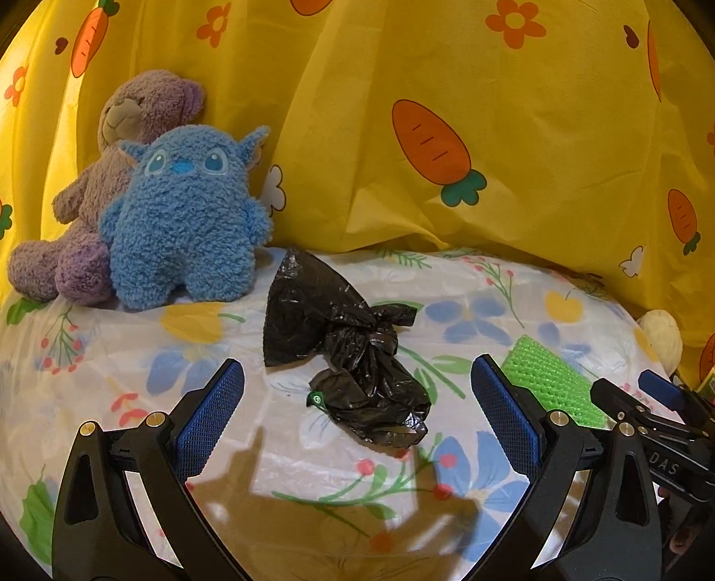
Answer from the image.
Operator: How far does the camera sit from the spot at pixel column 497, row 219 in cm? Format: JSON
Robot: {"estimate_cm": 34.5}
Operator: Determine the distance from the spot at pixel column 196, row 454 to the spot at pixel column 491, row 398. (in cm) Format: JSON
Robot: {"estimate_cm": 10.4}
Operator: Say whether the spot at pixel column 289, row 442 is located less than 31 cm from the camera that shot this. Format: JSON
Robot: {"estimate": true}
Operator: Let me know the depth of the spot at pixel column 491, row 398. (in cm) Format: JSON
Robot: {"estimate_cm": 9.2}
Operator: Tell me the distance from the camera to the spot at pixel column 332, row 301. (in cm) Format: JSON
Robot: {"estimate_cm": 20.6}
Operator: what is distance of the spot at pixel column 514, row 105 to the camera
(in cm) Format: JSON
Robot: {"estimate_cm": 25.1}
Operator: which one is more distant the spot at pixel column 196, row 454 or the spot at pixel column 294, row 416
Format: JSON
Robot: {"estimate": "spot at pixel column 294, row 416"}
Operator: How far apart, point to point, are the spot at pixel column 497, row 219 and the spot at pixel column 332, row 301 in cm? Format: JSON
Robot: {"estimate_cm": 27.2}
